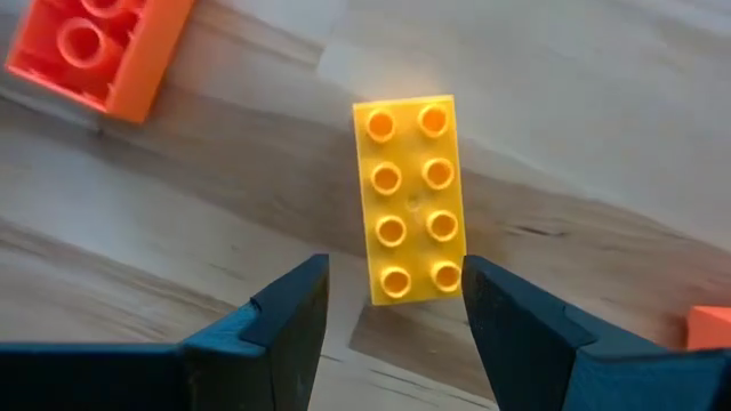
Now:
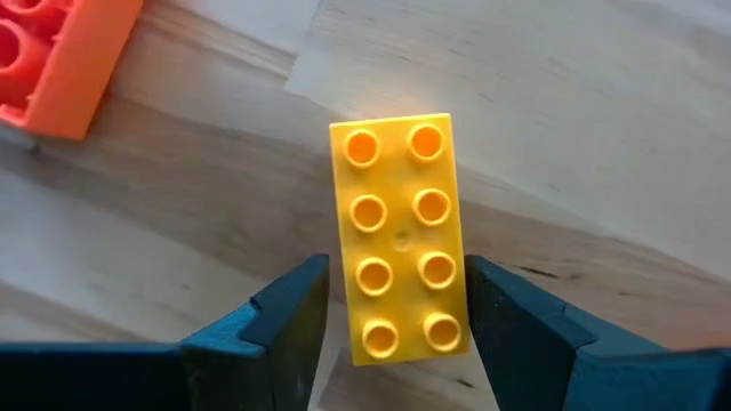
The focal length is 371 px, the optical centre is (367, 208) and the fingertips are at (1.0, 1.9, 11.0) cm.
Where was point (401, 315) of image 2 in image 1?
[413, 263]
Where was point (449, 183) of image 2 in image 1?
[452, 154]
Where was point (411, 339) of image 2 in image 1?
[421, 282]
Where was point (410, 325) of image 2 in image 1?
[420, 271]
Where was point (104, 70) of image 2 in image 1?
[162, 62]
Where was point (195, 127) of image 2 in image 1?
[238, 110]
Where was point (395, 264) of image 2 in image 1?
[408, 221]
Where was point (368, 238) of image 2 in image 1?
[386, 200]
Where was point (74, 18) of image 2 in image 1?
[146, 21]
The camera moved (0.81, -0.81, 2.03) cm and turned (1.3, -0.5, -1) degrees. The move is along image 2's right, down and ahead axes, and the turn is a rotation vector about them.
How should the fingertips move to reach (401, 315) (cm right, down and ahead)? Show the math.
Match in image 1: (413, 263)
Lens distortion: small
Without the rotation = (413, 263) rotated by (-1.3, 0.5, 1) degrees = (415, 273)
Shift in y = 273 - 315 = -42 px
Pixels from centre = 273 - 208 = 65 px
Depth = (focal length × move down - pixels from centre × move ahead) / shift = (371 × (-0.81) - 65 × 2.03) / (-42) = (-300.51 - 131.95) / (-42) = -432.46 / (-42) = 10.3 cm
Right of the camera = (x - centre x) × depth / focal length = (401 - 367) × 10.3 / 371 = 0.9 cm
Down from the camera = (y - centre y) × depth / focal length = (315 - 208) × 10.3 / 371 = 3.0 cm
From the fingertips = (right, down, depth) - fingertips = (0.9, 3.0, 10.3) - (1.0, 1.9, 11.0) = (-0.1, 1.1, -0.7) cm
Is that point where the fingertips would close? yes
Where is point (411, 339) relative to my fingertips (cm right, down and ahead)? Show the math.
Match in image 1: (421, 282)
Lens distortion: small
Without the rotation = (421, 282) rotated by (-1.3, 0.5, 1) degrees = (423, 292)
Shift in y = 292 - 339 = -47 px
Pixels from centre = 292 - 208 = 84 px
Depth = (focal length × move down - pixels from centre × move ahead) / shift = (371 × (-0.81) - 84 × 2.03) / (-47) = (-300.51 - 170.52) / (-47) = -471.03 / (-47) = 10.0 cm
Right of the camera = (x - centre x) × depth / focal length = (411 - 367) × 10.0 / 371 = 1.2 cm
Down from the camera = (y - centre y) × depth / focal length = (339 - 208) × 10.0 / 371 = 3.5 cm
From the fingertips = (right, down, depth) - fingertips = (1.2, 3.5, 10.0) - (1.0, 1.9, 11.0) = (0.2, 1.6, -1.0) cm
Is that point where the fingertips would close? maybe
